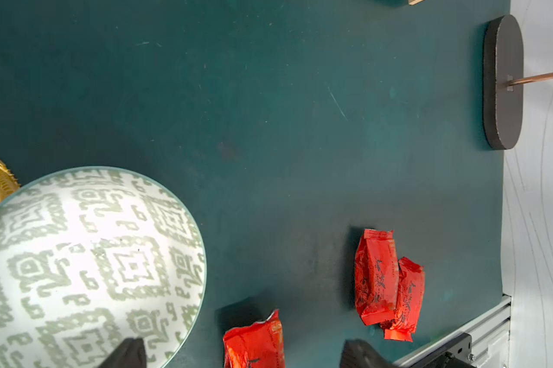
Of the red tea bag seen at [401, 325] and the red sachet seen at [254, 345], the object farther from the gripper's fingertips is the red tea bag.
the on-screen vertical direction for getting the red sachet to the patterned bowl seen at [81, 266] is up
Since the patterned bowl seen at [81, 266] won't move, the red sachet must go to the left in the image to meet it.
Pushing the red tea bag seen at [401, 325] to the patterned bowl seen at [81, 266] moves it, in depth from the camera, closer
